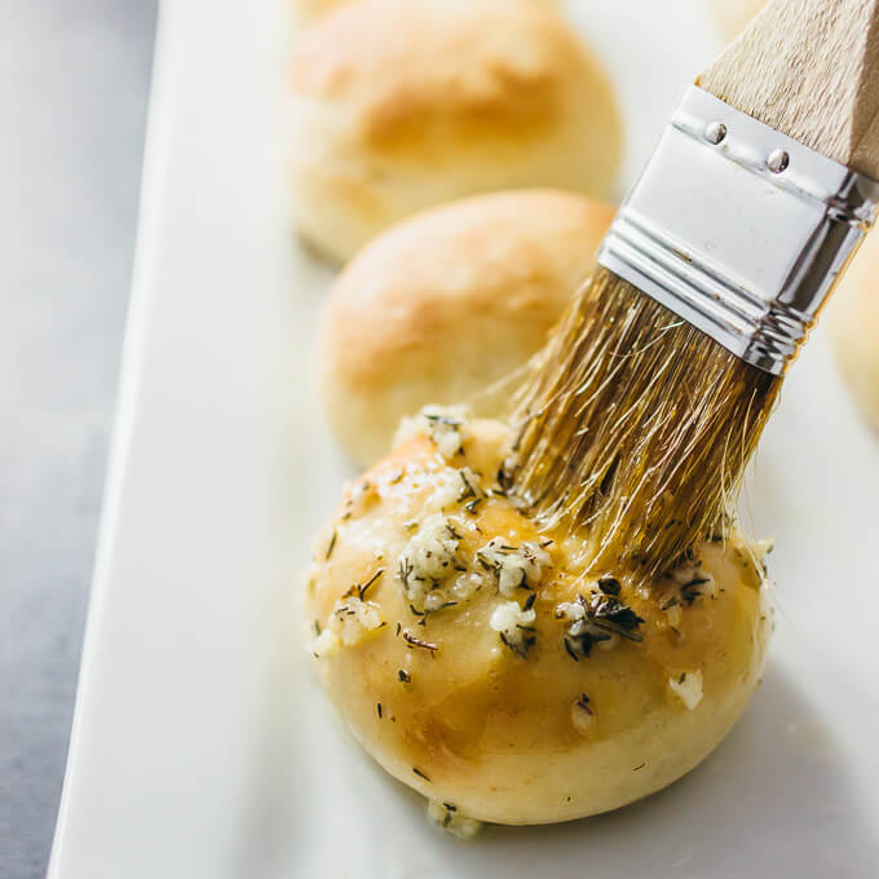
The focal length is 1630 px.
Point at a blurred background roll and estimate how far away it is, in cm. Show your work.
Position in the image: (450, 307)
Edge pixels: (326, 407), (592, 201)
Span in the image = sqrt((592 - 326)^2 + (407 - 201)^2) = 336 px
Actual span ≈ 5.6 cm
Depth = focal length * actual span / span in the image = 1630 * 5.6 / 336 = 27.2 cm
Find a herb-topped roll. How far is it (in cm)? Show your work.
Position in the image: (518, 641)
Edge pixels: (317, 556), (728, 727)
Span in the image = sqrt((728 - 317)^2 + (727 - 556)^2) = 445 px
Actual span ≈ 5.9 cm
Depth = focal length * actual span / span in the image = 1630 * 5.9 / 445 = 21.6 cm
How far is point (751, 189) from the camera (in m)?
0.197
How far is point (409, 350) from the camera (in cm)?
26.8
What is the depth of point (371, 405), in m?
0.271
